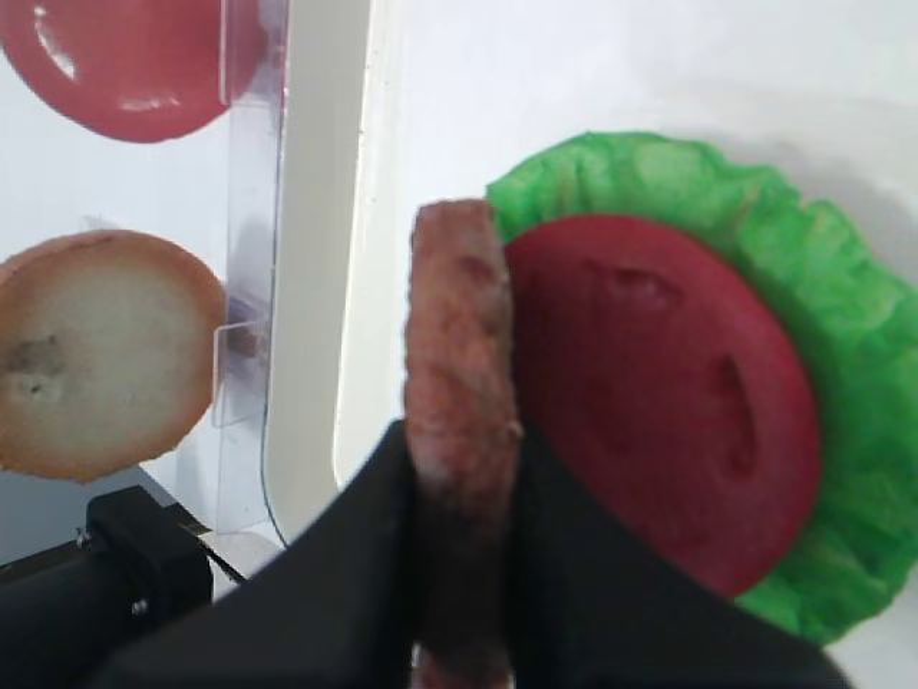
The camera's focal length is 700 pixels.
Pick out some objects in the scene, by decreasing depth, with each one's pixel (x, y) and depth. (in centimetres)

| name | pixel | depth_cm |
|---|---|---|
| toy burger bun | [106, 352] | 25.3 |
| red toy tomato slice | [134, 71] | 21.9 |
| white plastic tray | [453, 95] | 20.0 |
| red toy tomato slice | [651, 369] | 13.8 |
| green toy lettuce | [852, 322] | 12.1 |

